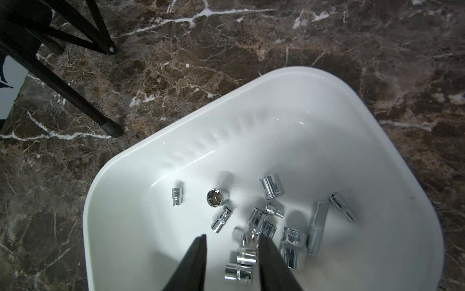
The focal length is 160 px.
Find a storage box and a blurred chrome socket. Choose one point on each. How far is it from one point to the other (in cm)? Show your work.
Storage box: at (251, 130), depth ~ 18.5 cm
Blurred chrome socket: at (248, 237), depth ~ 17.0 cm
Difference across the image ~ 10.5 cm
Depth difference = 18.5 - 17.0 = 1.5 cm
Straight-line distance = sqrt(difference across the image**2 + depth difference**2) = sqrt(10.5**2 + 1.5**2) = 10.6 cm
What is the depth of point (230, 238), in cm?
17.3
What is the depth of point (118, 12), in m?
0.294
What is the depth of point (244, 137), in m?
0.187
